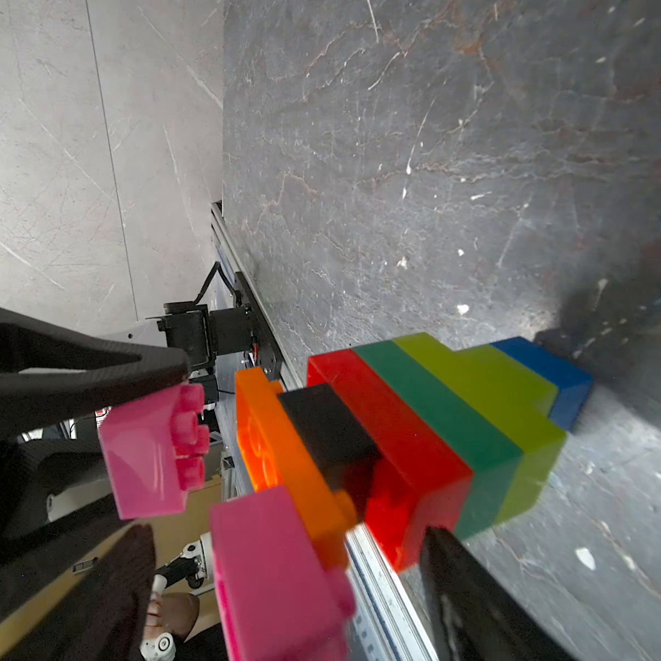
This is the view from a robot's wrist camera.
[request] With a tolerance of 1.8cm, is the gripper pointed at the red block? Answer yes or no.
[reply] No
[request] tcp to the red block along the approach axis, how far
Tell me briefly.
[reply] Still 1.1cm.
